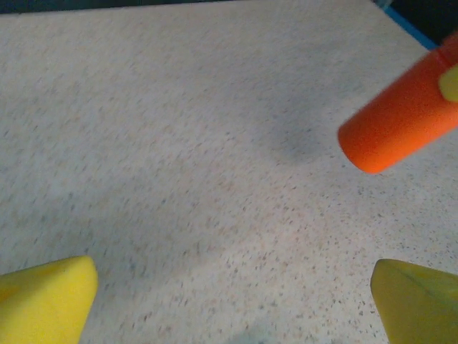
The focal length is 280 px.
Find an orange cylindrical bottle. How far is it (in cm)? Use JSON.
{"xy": [411, 114], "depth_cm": 18.8}
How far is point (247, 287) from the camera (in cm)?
23.6
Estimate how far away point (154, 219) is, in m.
0.248
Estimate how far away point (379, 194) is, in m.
0.323
